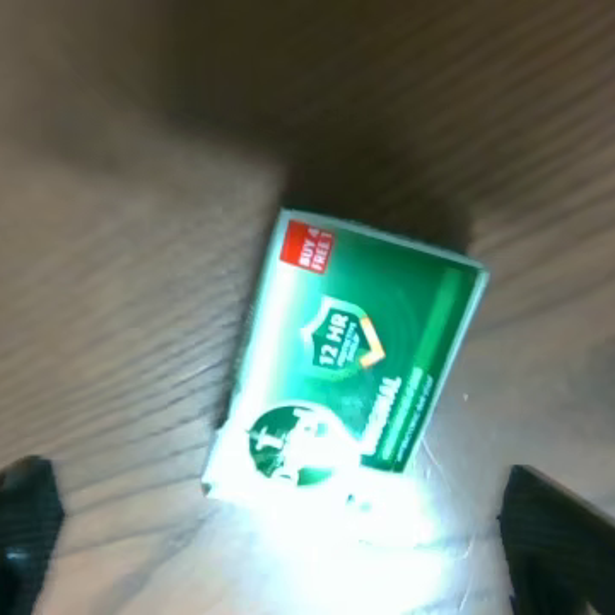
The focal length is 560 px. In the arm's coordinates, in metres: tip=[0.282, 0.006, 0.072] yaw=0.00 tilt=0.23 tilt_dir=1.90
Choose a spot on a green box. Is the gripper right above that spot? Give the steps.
Green box: pixel (366, 301)
Where the gripper would land: (287, 396)
Gap right in the image ≈ 0.019 m
Gap up in the image ≈ 0.026 m
Image right, in the arm's axes = (cos(yaw), sin(yaw)) = (cos(0.00), sin(0.00)) = (1.000, 0.000)
Image up, in the arm's axes = (-sin(yaw), cos(yaw)) = (0.000, 1.000)
Move = gap right · image right + gap up · image up = 0.019 · (1.000, 0.000) + 0.026 · (0.000, 1.000) = (0.019, 0.026) m
Goal = tip + move = (0.282, 0.006) + (0.019, 0.026) = (0.301, 0.032) m
Distance to move = √(0.019² + 0.026²) = 0.032 m
Lined up (within 0.02 m)? 0.032 ≥ 0.02, so no
